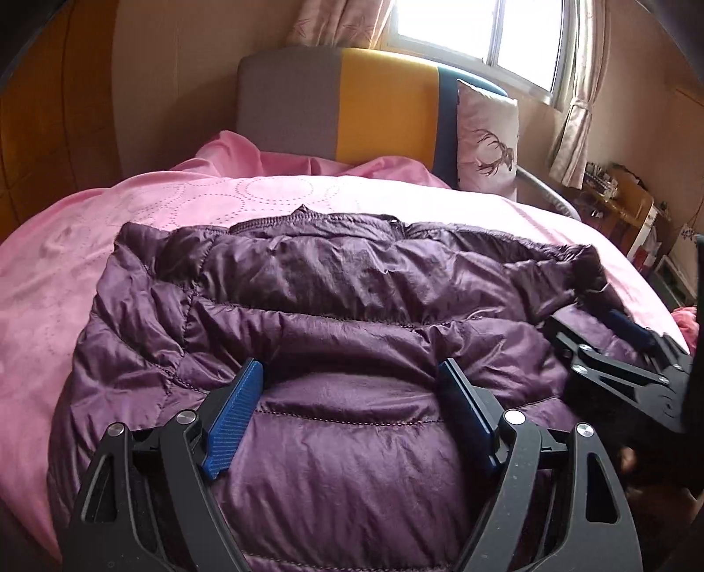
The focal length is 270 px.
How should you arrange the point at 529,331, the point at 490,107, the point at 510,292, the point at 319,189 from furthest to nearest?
1. the point at 490,107
2. the point at 319,189
3. the point at 510,292
4. the point at 529,331

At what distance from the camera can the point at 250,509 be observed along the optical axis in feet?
0.211

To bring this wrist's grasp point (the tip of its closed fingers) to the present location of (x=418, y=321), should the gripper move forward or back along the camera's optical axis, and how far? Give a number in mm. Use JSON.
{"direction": "forward", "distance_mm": 32}

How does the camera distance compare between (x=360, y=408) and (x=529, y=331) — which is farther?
(x=529, y=331)

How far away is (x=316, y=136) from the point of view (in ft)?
2.763

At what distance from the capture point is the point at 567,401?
11.0 centimetres

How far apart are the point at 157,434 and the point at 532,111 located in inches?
75.51

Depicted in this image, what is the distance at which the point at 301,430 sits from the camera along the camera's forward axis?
0.321 feet

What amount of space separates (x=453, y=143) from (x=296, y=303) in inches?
41.39

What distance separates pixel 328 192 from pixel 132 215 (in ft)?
0.985

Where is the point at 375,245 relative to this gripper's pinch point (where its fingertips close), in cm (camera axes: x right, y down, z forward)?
(1.7, -7.0, 5.7)

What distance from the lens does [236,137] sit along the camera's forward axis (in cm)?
71.6

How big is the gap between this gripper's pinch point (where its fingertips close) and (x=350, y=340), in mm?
14

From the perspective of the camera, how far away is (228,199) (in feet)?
1.076

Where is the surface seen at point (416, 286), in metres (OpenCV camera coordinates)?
(0.041, -0.006, 0.167)

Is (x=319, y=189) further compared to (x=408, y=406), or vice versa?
(x=319, y=189)

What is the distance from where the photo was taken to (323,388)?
11.4 centimetres

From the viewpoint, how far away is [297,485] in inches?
2.98

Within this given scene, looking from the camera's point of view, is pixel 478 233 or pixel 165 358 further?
pixel 478 233

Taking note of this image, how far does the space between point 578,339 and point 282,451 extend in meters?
0.187

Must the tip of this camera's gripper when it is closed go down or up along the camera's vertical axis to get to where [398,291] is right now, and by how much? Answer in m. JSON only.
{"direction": "up", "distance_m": 0.038}

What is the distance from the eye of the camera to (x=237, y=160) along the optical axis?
73.7 cm

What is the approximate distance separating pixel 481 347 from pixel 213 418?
0.143 metres

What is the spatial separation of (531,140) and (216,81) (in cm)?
174.8

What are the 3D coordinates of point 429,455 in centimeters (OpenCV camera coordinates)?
(2.9, 6.0, 8.7)

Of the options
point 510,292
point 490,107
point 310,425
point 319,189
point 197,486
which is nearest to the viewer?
point 197,486

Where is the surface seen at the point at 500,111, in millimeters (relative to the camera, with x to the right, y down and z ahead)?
(583, -727, 767)
